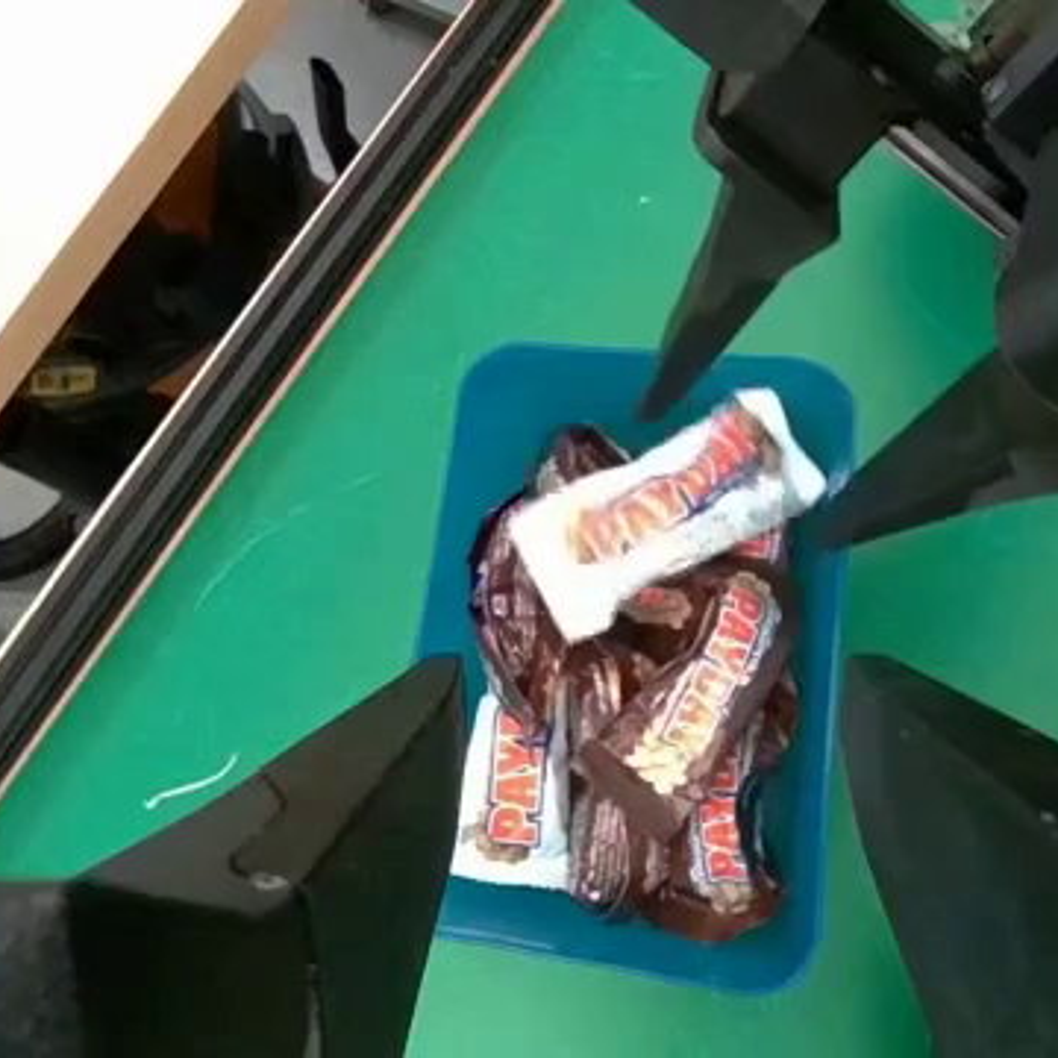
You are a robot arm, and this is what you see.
Question: Planning a pinch grasp: is the white candy seen at (650, 515) narrower than the 16 mm finger gap?
(A) Yes
(B) No
Answer: (B)

Question: Tell me how long the white candy seen at (650, 515) is, end to end.
(A) 96 mm
(B) 54 mm
Answer: (A)

Question: Compute the norm of the vector from the dark brown candy bar seen at (650, 759) to the blue tray seen at (539, 386).
(A) 129 mm
(B) 72 mm
(C) 40 mm
(D) 23 mm
Answer: (A)

Question: If I'm looking through this camera, how far away is the white candy seen at (650, 515)?
(A) 307 mm
(B) 663 mm
(C) 1429 mm
(D) 3079 mm
Answer: (A)

